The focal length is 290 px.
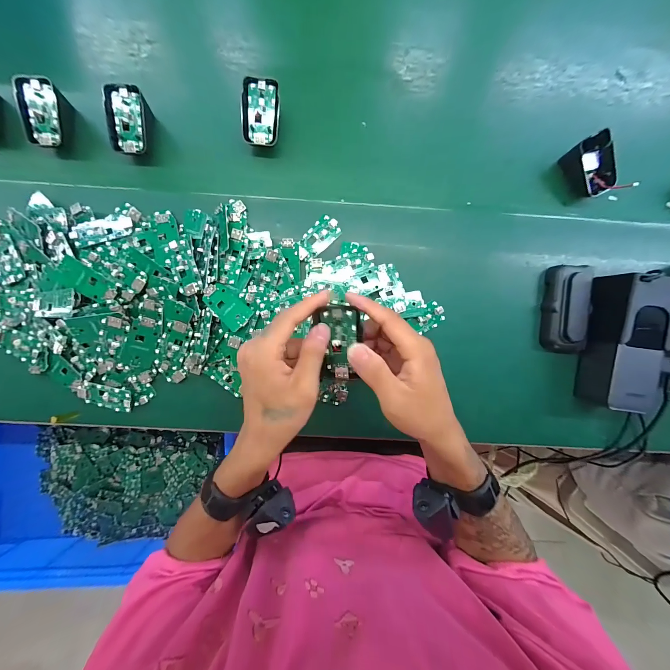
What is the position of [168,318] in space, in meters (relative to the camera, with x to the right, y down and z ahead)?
(-0.196, -0.019, 0.340)

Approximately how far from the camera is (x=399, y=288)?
1.192 feet

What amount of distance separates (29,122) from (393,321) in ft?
1.597

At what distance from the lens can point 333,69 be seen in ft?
1.681

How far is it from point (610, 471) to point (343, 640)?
0.610 m

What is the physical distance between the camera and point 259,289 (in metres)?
0.341

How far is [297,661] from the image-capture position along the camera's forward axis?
19.9 centimetres

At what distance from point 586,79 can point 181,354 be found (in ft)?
2.088

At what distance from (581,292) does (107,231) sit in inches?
22.34

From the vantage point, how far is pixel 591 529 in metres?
0.619

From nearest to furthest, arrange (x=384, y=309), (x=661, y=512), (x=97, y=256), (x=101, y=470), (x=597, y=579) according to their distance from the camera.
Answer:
(x=384, y=309) → (x=97, y=256) → (x=661, y=512) → (x=101, y=470) → (x=597, y=579)

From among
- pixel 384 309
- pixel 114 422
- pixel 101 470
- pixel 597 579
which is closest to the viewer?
pixel 384 309

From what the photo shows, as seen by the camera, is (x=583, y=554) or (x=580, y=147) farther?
(x=583, y=554)

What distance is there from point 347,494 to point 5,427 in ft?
2.847

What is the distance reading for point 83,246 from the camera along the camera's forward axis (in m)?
0.328

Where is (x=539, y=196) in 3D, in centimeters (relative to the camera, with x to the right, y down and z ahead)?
(28.8, -19.5, 40.5)

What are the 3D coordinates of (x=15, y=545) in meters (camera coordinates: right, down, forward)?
(-0.745, 0.489, 0.672)

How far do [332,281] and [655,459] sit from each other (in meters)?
0.622

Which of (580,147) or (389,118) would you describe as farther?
(389,118)

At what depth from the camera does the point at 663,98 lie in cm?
39.5

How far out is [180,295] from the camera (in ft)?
1.125

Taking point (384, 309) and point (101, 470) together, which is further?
point (101, 470)

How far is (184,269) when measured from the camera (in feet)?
1.099
